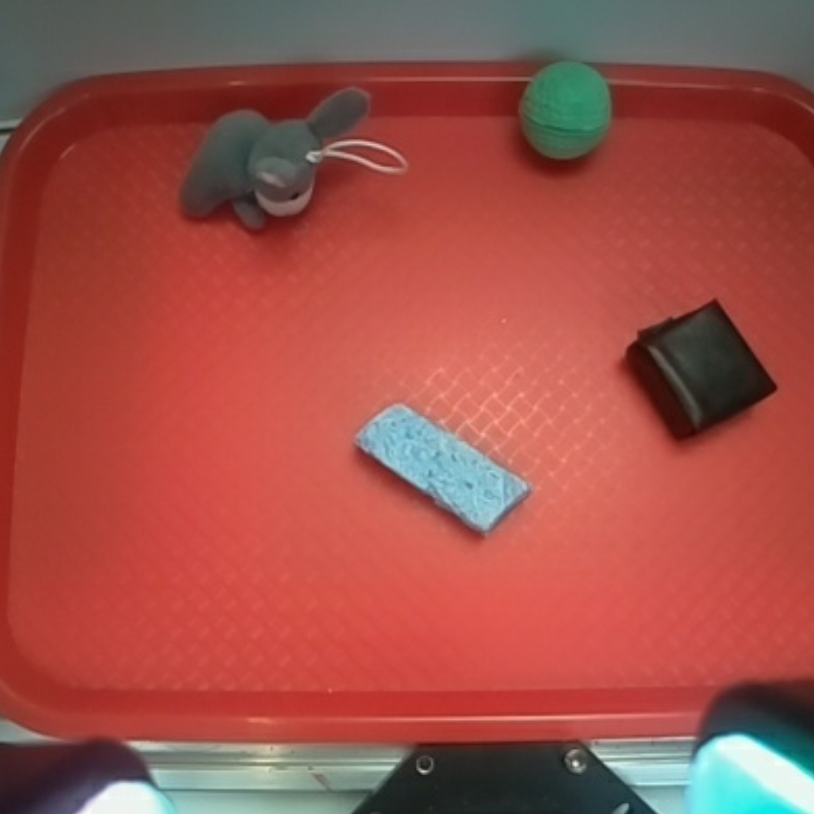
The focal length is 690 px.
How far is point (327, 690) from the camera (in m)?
0.288
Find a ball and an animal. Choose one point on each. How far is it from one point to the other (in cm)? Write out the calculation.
Ball: pixel (565, 107), depth ≈ 30.5 cm
Animal: pixel (273, 159), depth ≈ 28.4 cm
Gap across the image ≈ 13.2 cm
Depth gap = 30.5 − 28.4 = 2.1 cm
Distance = √(gap across the image² + depth gap²) = √(13.2² + 2.1²) = 13.4 cm
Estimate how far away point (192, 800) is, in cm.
28.3
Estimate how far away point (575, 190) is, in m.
0.322
